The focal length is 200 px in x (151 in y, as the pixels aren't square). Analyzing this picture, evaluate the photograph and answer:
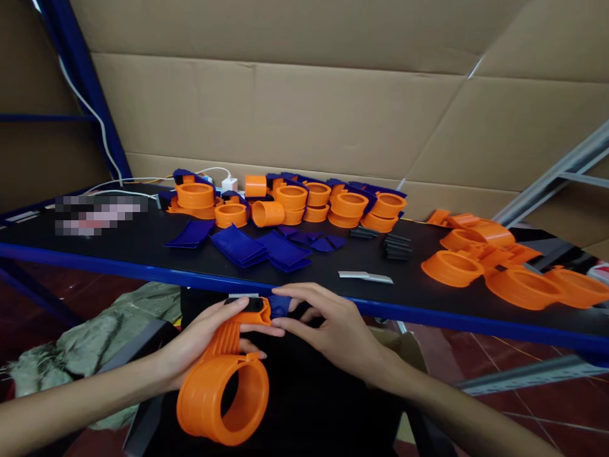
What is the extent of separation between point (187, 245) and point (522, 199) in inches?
32.92

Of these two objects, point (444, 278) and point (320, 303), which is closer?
point (320, 303)

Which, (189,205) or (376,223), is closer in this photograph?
(189,205)

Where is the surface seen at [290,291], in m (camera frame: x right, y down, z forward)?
(-0.019, 0.106, 0.261)

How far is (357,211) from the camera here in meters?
0.507

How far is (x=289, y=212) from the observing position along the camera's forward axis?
46.5 cm

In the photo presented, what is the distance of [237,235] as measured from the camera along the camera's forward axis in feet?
1.276

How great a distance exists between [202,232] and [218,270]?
104 millimetres

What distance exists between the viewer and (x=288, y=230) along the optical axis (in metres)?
0.440

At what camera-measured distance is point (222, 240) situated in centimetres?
37.8

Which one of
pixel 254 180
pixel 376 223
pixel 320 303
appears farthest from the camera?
pixel 376 223

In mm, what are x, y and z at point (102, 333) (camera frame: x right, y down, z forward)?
(-555, 384, 487)

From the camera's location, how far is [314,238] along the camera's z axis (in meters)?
0.445

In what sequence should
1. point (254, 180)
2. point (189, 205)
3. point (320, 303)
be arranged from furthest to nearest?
point (254, 180)
point (189, 205)
point (320, 303)

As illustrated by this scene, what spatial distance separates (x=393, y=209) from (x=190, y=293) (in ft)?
1.868

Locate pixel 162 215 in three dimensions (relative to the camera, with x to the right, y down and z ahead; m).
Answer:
(-0.351, -0.044, 0.451)

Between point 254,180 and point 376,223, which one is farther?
point 376,223

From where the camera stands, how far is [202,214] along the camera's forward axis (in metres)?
0.454

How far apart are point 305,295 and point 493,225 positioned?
545mm

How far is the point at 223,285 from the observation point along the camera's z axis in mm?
298

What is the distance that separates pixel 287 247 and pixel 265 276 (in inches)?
3.14

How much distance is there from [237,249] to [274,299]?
5.34 inches

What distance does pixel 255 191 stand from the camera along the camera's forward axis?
44.0 cm
